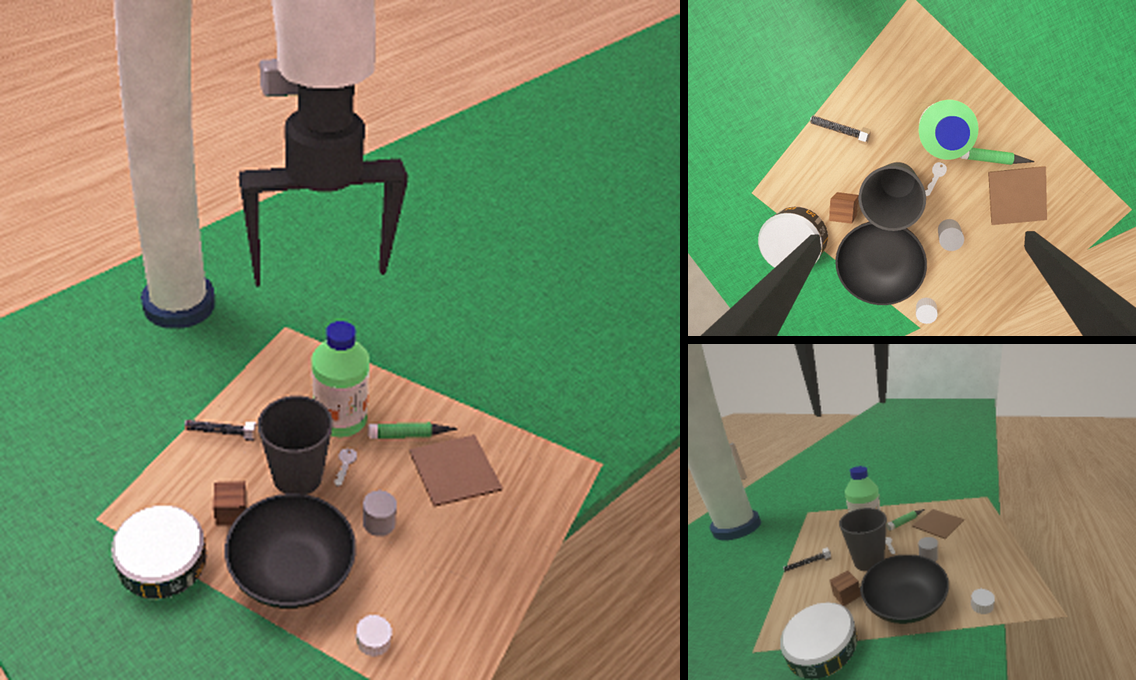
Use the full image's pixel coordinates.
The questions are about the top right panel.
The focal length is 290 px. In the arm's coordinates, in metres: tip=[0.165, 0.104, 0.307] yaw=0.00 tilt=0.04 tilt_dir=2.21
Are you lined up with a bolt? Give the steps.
Bolt: at (843, 129)
Going straight down, the gripper lands at: (920, 161)
Error right in the image ~ -0.099 m
Error up in the image ~ 0.045 m
Image right, in the arm's axes = (cos(yaw), sin(yaw)) = (cos(0.00), sin(0.00)) = (1.000, 0.000)
Image up, in the arm's axes = (-sin(yaw), cos(yaw)) = (0.000, 1.000)
Move = error right * image right + error up * image up = -0.099 * (1.000, 0.000) + 0.045 * (0.000, 1.000) = (-0.099, 0.045) m
New position = tip + move = (0.165, 0.104) + (-0.099, 0.045) = (0.066, 0.149) m
Distance to move = sqrt((-0.099)**2 + 0.045**2) = 0.109 m
Lined up (within 0.02 m)? 0.109 >= 0.02, so no
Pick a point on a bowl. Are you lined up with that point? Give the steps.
Bowl: at (880, 264)
Going straight down, the gripper lands at: (920, 161)
Error right in the image ~ -0.059 m
Error up in the image ~ -0.149 m
Image right, in the arm's axes = (cos(yaw), sin(yaw)) = (cos(0.00), sin(0.00)) = (1.000, 0.000)
Image up, in the arm's axes = (-sin(yaw), cos(yaw)) = (0.000, 1.000)
Move = error right * image right + error up * image up = -0.059 * (1.000, 0.000) + (-0.149) * (0.000, 1.000) = (-0.059, -0.149) m
New position = tip + move = (0.165, 0.104) + (-0.059, -0.149) = (0.106, -0.045) m
Distance to move = sqrt((-0.059)**2 + (-0.149)**2) = 0.160 m
Lined up (within 0.02 m)? 0.160 >= 0.02, so no
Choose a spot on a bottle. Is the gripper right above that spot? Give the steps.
Bottle: at (948, 129)
Going straight down, the gripper lands at: (920, 161)
Error right in the image ~ 0.023 m
Error up in the image ~ 0.051 m
Image right, in the arm's axes = (cos(yaw), sin(yaw)) = (cos(0.00), sin(0.00)) = (1.000, 0.000)
Image up, in the arm's axes = (-sin(yaw), cos(yaw)) = (0.000, 1.000)
Move = error right * image right + error up * image up = 0.023 * (1.000, 0.000) + 0.051 * (0.000, 1.000) = (0.023, 0.051) m
New position = tip + move = (0.165, 0.104) + (0.023, 0.051) = (0.188, 0.155) m
Distance to move = sqrt(0.023**2 + 0.051**2) = 0.056 m
Lined up (within 0.02 m)? 0.056 >= 0.02, so no
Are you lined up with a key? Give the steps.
Key: at (937, 173)
Going straight down, the gripper lands at: (920, 161)
Error right in the image ~ 0.022 m
Error up in the image ~ -0.017 m
Image right, in the arm's axes = (cos(yaw), sin(yaw)) = (cos(0.00), sin(0.00)) = (1.000, 0.000)
Image up, in the arm's axes = (-sin(yaw), cos(yaw)) = (0.000, 1.000)
Move = error right * image right + error up * image up = 0.022 * (1.000, 0.000) + (-0.017) * (0.000, 1.000) = (0.022, -0.017) m
New position = tip + move = (0.165, 0.104) + (0.022, -0.017) = (0.187, 0.087) m
Distance to move = sqrt(0.022**2 + (-0.017)**2) = 0.028 m
Lined up (within 0.02 m)? 0.028 >= 0.02, so no
